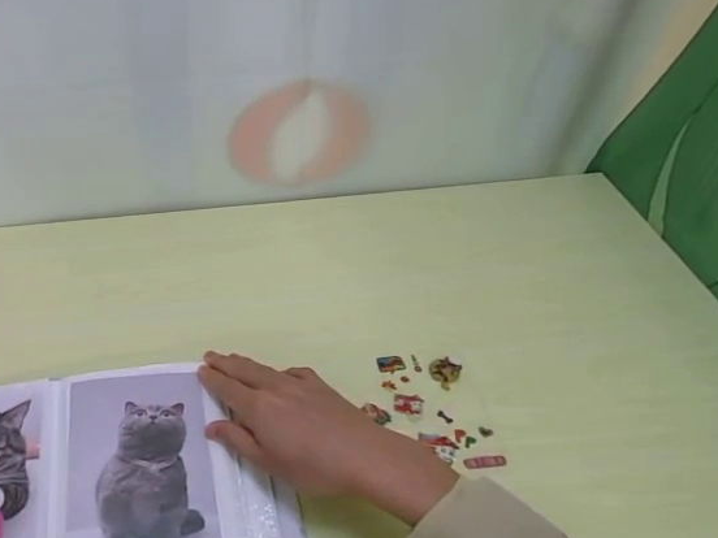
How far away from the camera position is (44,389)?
0.517 meters

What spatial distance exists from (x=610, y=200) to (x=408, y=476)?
496 millimetres

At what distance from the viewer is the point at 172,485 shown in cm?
48.4

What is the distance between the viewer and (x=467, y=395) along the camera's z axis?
612 mm

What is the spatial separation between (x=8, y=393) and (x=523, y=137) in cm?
57.3

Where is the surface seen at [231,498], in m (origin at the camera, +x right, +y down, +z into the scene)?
(-0.088, 0.176, 0.491)

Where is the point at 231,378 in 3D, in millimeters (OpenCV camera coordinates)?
(-96, 92, 530)

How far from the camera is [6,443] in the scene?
48.7 cm

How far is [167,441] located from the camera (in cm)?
50.5

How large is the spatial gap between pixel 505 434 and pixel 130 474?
0.941 feet

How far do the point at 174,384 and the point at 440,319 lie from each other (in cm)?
25.4

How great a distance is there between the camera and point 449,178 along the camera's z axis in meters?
0.781

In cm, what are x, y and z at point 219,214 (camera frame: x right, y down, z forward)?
(-14.7, -6.4, 73.5)

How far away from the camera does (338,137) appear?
0.695 meters

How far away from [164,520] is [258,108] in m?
0.391

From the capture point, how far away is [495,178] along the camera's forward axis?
0.797 meters

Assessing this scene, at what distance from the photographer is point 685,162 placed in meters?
0.713
